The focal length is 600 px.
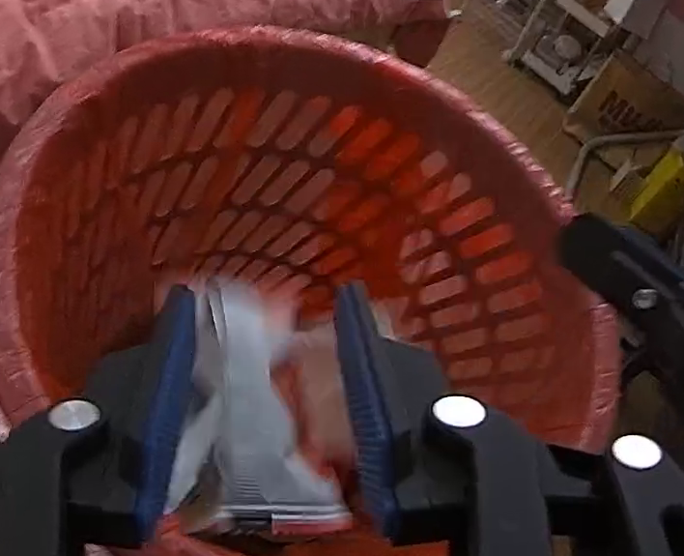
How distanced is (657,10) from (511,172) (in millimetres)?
1545

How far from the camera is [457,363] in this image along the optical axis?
0.359m

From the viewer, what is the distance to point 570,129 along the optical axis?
5.719 ft

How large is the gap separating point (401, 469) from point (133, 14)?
0.696 meters

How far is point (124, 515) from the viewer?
6.9cm

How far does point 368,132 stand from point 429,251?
0.084 m

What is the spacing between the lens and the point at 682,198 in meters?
1.469

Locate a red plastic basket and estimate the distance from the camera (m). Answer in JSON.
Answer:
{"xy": [321, 182], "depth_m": 0.373}

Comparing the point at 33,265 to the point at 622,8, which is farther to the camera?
the point at 622,8

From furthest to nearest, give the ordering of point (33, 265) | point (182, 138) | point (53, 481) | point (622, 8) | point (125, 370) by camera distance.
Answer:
1. point (622, 8)
2. point (182, 138)
3. point (33, 265)
4. point (125, 370)
5. point (53, 481)

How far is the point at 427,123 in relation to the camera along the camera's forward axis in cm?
32.6

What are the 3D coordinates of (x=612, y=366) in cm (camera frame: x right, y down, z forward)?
(12.2, 4.5, 25.0)

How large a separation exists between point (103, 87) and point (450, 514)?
22.9 cm

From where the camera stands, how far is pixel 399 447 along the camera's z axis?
0.272 feet

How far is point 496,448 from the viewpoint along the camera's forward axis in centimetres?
7.9

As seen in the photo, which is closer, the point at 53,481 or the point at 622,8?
the point at 53,481

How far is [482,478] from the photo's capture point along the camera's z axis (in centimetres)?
7.4

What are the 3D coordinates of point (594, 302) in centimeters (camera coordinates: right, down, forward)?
(12.1, 1.6, 27.0)
